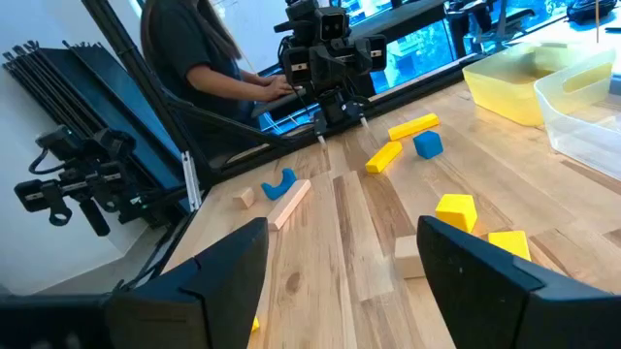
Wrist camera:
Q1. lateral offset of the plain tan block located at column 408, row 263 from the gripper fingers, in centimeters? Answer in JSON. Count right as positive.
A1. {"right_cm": 7.5}

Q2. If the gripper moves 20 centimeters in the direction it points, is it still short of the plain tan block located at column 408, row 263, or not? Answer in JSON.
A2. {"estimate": false}

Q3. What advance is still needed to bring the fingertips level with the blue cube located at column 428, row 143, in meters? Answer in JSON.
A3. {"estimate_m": 0.366}

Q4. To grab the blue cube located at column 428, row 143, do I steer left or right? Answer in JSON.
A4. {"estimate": "right"}

